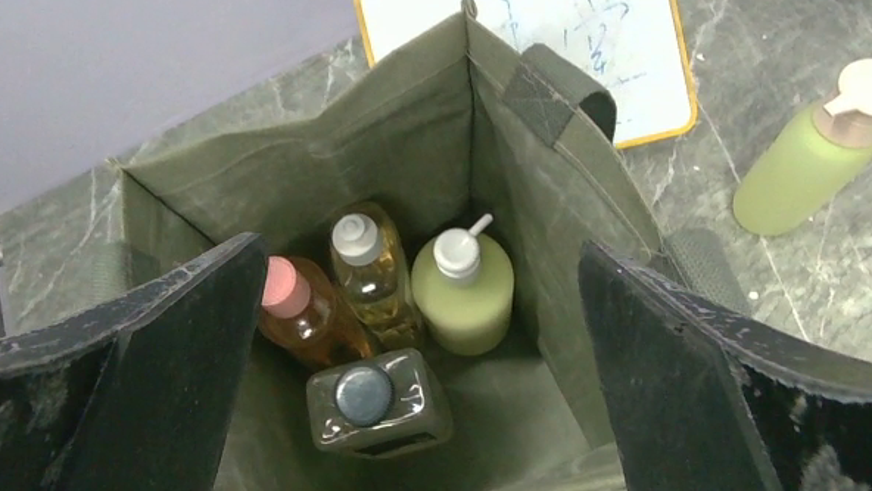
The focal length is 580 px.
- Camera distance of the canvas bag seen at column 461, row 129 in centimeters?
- 39.0 cm
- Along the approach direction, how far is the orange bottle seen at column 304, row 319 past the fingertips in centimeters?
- 8.3 cm
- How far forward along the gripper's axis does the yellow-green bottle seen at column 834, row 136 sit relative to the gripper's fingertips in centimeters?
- 20.8 cm
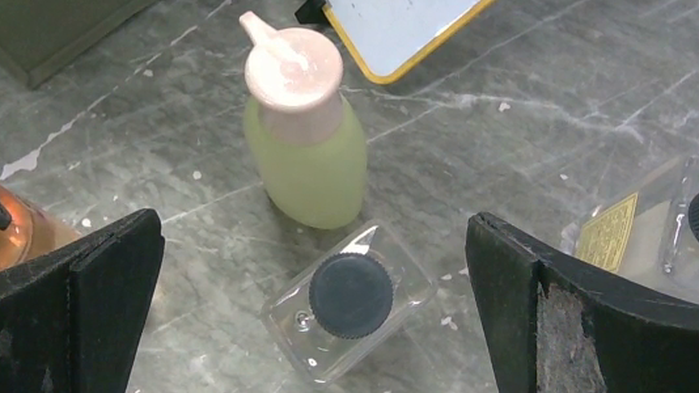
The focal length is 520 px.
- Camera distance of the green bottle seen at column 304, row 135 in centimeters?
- 27.0 cm
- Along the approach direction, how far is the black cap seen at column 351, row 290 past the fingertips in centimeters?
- 1.1 cm
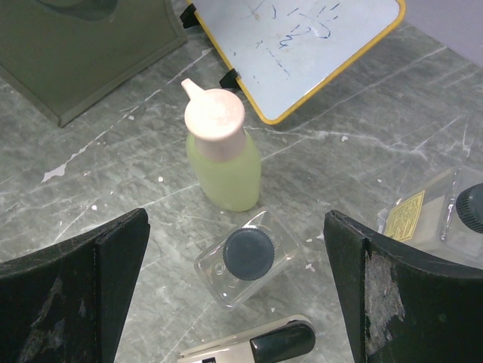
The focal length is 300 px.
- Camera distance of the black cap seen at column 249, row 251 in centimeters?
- 19.9 cm
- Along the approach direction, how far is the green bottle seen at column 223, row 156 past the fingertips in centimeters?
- 9.6 cm
